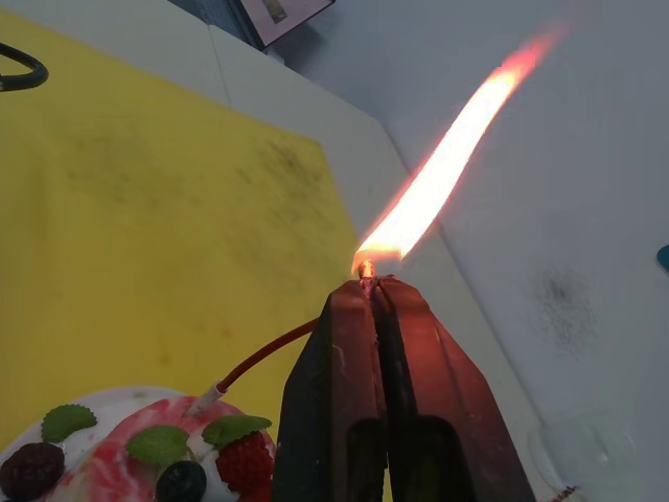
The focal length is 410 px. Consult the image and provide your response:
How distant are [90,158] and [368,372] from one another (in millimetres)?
292

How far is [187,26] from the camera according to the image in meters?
0.515

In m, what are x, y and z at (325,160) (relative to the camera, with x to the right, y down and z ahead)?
(-0.010, -0.114, 0.543)

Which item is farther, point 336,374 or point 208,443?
point 208,443

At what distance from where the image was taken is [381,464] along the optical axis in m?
0.063

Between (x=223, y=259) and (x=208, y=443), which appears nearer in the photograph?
(x=208, y=443)

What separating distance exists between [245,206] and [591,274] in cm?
49.5

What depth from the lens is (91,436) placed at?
170 mm

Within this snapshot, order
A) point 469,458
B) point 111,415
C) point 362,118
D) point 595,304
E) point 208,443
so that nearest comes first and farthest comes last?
point 469,458
point 208,443
point 111,415
point 595,304
point 362,118

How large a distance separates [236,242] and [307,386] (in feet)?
0.928

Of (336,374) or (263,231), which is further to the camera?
(263,231)

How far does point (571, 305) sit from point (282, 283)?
1.494 feet

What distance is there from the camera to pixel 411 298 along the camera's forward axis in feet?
0.273

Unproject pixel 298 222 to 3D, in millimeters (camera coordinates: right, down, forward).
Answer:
(-36, -25, 420)

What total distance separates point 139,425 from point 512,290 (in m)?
0.614

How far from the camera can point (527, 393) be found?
58.5 centimetres

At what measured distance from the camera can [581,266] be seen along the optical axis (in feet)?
1.912

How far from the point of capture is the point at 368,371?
6.6 centimetres

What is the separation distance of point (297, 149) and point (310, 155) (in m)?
0.023

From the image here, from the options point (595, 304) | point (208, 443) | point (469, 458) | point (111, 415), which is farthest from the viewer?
point (595, 304)

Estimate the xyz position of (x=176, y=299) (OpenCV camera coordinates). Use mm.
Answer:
(-102, 35, 266)

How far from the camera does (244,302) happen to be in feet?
1.002

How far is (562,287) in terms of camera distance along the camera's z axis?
0.596m
